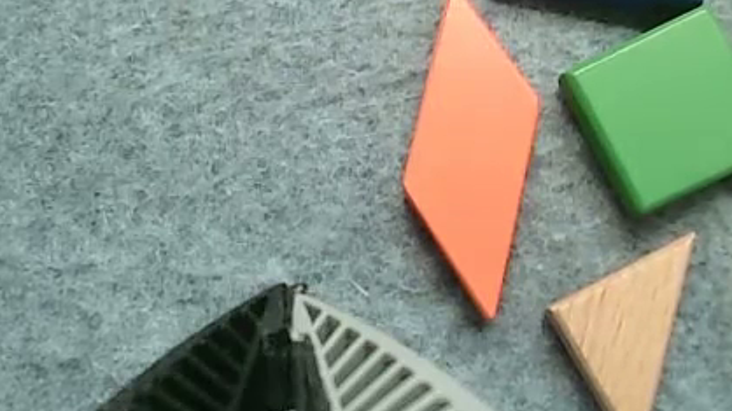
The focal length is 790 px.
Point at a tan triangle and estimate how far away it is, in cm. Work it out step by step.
Position in the image: (612, 324)
Opposite edges: (550, 318), (666, 345)
Apparent size = √((666 - 550)² + (345 - 318)²) = 119 px
Physical size ≈ 2.4 cm
Distance = focal length · physical size / apparent size = 790 · 2.4 / 119 = 15.9 cm
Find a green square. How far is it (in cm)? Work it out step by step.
Position in the image: (671, 112)
Opposite edges: (637, 39), (707, 184)
Apparent size = √((707 - 637)² + (184 - 39)²) = 161 px
Physical size ≈ 3.4 cm
Distance = focal length · physical size / apparent size = 790 · 3.4 / 161 = 16.7 cm
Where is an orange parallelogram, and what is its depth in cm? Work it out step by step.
Position in the image: (477, 123)
Opposite edges: (411, 138), (527, 163)
Apparent size = √((527 - 411)² + (163 - 138)²) = 119 px
Physical size ≈ 2.5 cm
Distance = focal length · physical size / apparent size = 790 · 2.5 / 119 = 16.6 cm
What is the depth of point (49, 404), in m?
0.178
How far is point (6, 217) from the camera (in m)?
0.186
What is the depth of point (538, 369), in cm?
17.2
